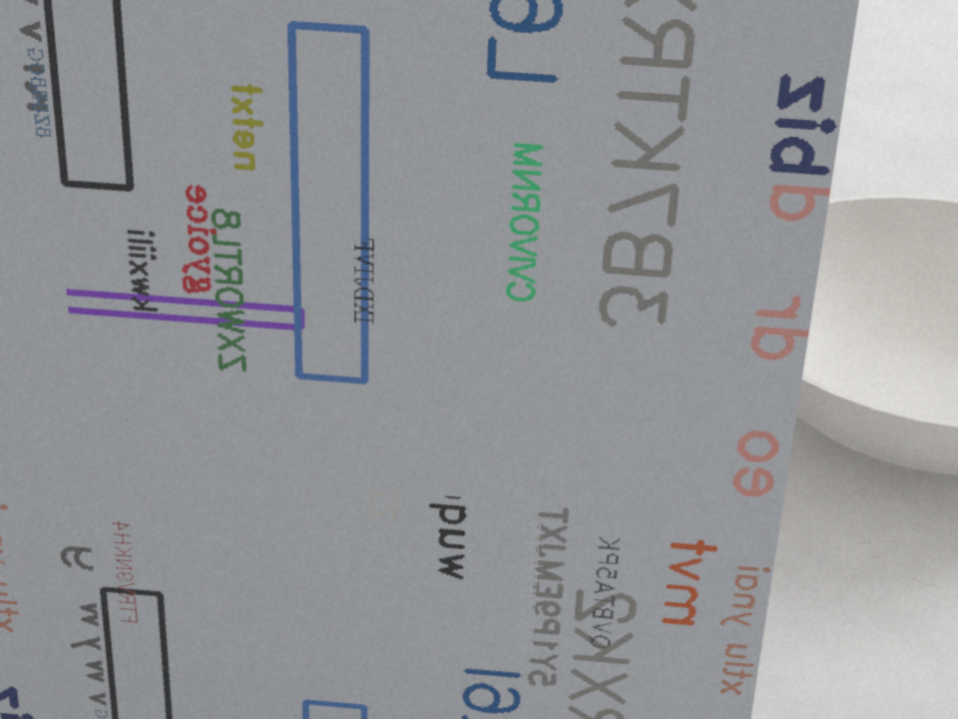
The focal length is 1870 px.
- Please report the distance between the lens and the spot at column 55, row 312. Measure in millimetres. A rough figure will do.
- 410 mm
- For the spot at column 940, row 327 and the spot at column 397, row 205, how much farther from the camera is the first? Measure in millimetres. A rough figure will do.
- 372 mm
- Depth to the spot at column 520, row 568, please. Measure in millimetres. A rough figure will do.
- 437 mm
- What's the depth to the spot at column 633, row 326? Measure in millimetres. A rough figure will do.
- 399 mm
- Please determine how far apart the spot at column 55, row 312 and the spot at column 633, row 326 are. Measure in millimetres. A rough figure will do.
- 127 mm
- Report the depth value at the spot at column 310, row 513. Measure in millimetres. A rough figure will do.
- 434 mm
- Can you tell how far the spot at column 73, row 518 is from the camera? Measure in millimetres. A rough figure will do.
- 441 mm
